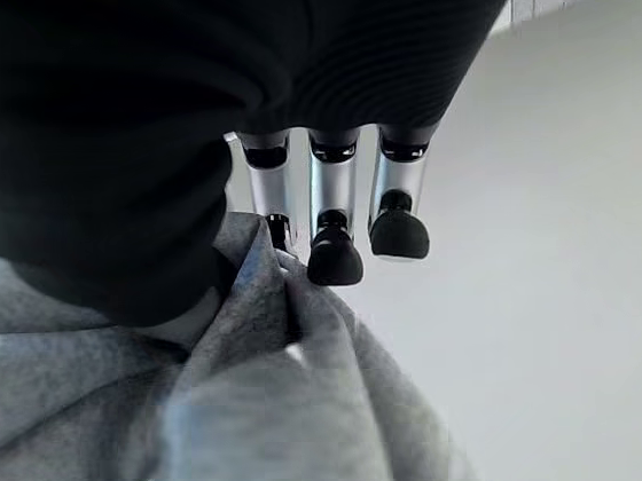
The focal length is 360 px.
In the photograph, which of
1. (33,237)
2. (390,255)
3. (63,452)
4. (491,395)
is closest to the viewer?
(33,237)

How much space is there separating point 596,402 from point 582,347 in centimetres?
6.2

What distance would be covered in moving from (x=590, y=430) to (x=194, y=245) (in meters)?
0.505

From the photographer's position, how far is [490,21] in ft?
0.196

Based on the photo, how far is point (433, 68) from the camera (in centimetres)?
6.7

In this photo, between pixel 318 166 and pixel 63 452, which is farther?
pixel 318 166

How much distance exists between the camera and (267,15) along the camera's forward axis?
48 millimetres

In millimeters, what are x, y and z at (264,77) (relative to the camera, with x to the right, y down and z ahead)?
(-9, -25, 57)

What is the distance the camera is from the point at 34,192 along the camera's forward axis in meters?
0.051

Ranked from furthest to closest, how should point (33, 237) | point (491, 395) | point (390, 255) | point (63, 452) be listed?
point (491, 395) > point (390, 255) > point (63, 452) > point (33, 237)

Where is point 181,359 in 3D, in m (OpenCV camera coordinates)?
(-0.037, 0.031, 0.094)

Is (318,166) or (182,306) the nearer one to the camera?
(182,306)

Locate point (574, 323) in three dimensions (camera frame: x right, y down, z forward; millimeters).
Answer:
(314, 103, 444)

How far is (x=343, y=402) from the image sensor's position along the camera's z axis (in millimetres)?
76

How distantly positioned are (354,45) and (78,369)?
0.299 feet

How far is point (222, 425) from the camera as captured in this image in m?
0.074

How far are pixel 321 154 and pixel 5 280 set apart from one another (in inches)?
3.72

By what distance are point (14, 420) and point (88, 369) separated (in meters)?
0.016

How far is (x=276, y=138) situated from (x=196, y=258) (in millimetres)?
57

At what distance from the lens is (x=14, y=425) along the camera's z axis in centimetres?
7.5

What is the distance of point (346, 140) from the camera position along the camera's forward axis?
0.121 metres

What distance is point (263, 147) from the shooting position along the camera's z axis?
117 millimetres

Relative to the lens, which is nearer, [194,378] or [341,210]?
[194,378]
